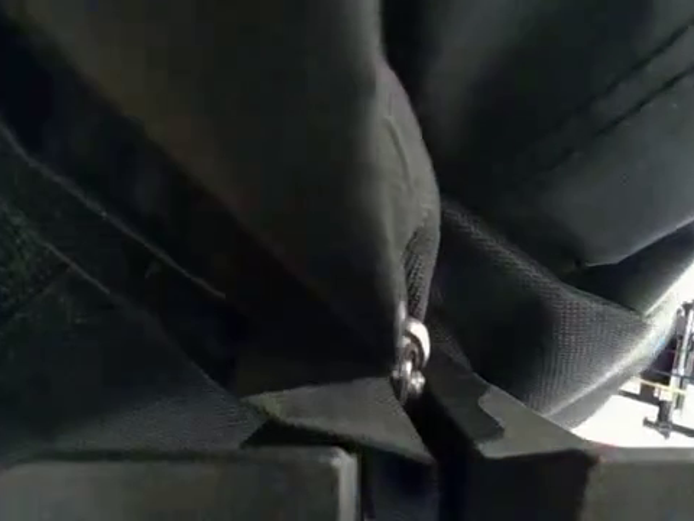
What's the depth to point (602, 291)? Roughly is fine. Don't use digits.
Four inches
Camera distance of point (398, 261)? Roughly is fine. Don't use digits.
Three inches
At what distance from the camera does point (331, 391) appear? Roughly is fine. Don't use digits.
Three inches
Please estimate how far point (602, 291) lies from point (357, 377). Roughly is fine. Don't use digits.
Three inches
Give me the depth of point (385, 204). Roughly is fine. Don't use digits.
Three inches
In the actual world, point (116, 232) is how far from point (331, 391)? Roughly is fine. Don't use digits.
Two inches
